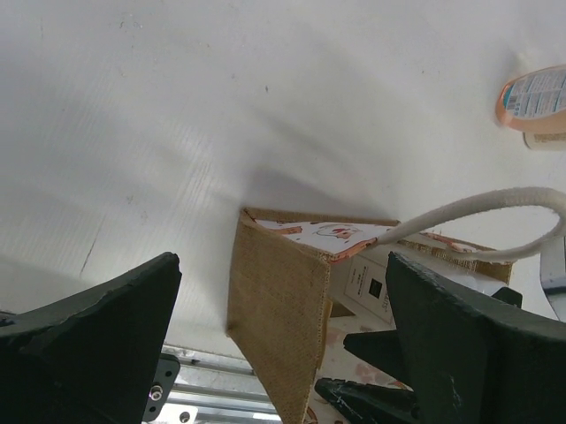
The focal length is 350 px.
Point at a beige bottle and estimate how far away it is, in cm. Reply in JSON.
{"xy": [531, 103], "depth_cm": 44.3}
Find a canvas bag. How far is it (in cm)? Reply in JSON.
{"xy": [279, 305], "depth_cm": 27.8}
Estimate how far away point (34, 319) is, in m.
0.078
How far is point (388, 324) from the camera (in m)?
0.304
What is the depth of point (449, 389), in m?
0.087
